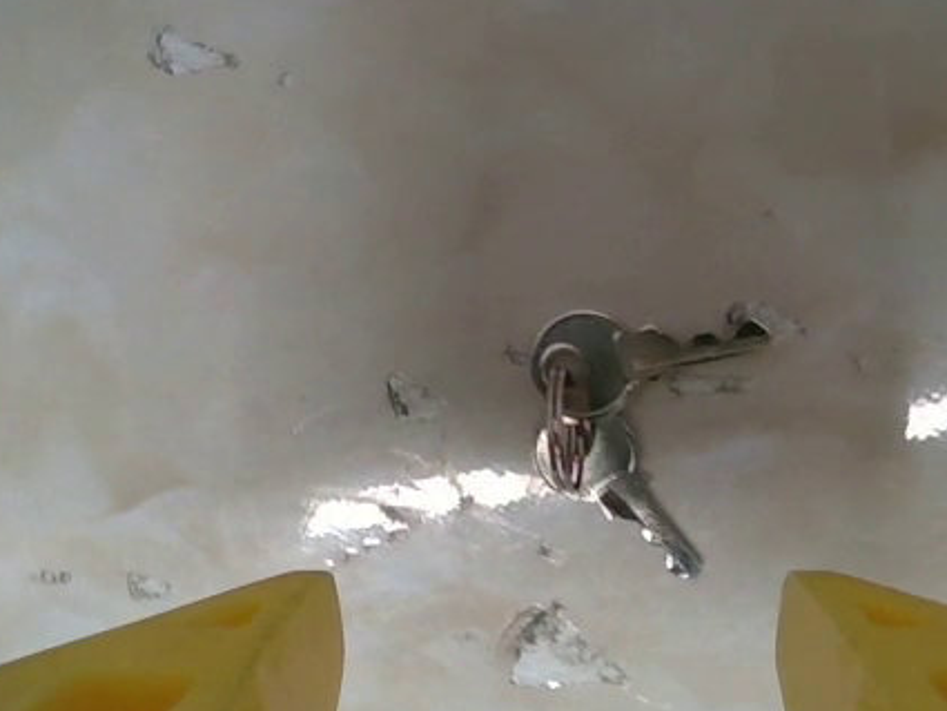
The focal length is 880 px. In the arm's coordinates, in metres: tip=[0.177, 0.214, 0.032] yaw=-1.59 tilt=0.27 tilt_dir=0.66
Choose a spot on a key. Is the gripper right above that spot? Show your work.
Key: pixel (589, 357)
Going straight down, the gripper lands at: (593, 494)
Offset right in the image ≈ -0.001 m
Offset up in the image ≈ 0.020 m
Image right, in the arm's axes = (cos(yaw), sin(yaw)) = (cos(-1.59), sin(-1.59)) = (-0.019, -1.000)
Image up, in the arm's axes = (-sin(yaw), cos(yaw)) = (1.000, -0.019)
Move = offset right * image right + offset up * image up = -0.001 * (-0.019, -1.000) + 0.020 * (1.000, -0.019) = (0.020, 0.001) m
Target = tip + move = (0.177, 0.214) + (0.020, 0.001) = (0.197, 0.215) m
Distance to move = sqrt(0.020^2 + 0.001^2) = 0.02002 m
Lined up (within 0.02 m)? 0.02002 >= 0.02, so no
